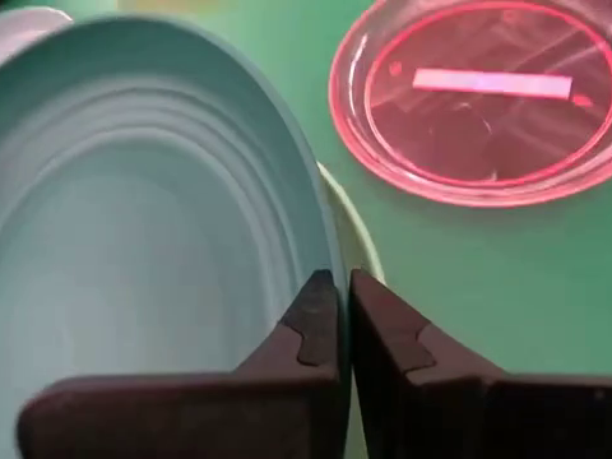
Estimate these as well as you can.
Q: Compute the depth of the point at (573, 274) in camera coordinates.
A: 0.162 meters
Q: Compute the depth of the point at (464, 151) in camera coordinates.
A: 0.193 meters
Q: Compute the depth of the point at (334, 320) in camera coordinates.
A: 0.077 meters
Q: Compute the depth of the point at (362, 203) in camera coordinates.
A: 0.200 meters
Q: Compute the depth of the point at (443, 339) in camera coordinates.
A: 0.070 meters
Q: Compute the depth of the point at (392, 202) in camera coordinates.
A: 0.196 meters
